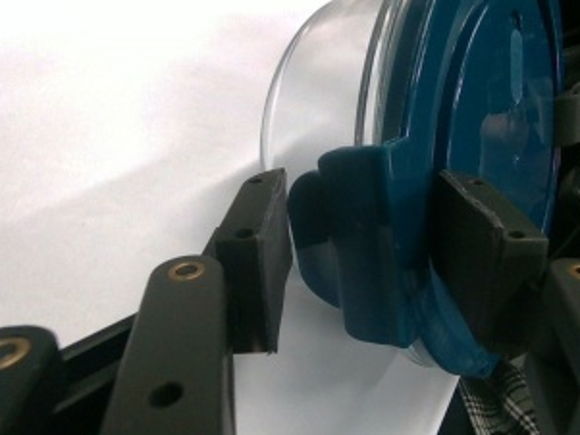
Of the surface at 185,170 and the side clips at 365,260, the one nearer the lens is the side clips at 365,260.
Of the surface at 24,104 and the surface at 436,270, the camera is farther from the surface at 24,104.
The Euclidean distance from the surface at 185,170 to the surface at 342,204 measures 93 mm.
